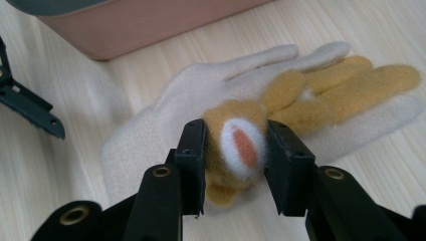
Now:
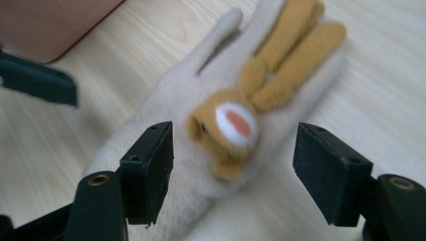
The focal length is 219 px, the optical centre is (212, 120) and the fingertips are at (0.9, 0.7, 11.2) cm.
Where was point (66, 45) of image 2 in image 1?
[123, 51]
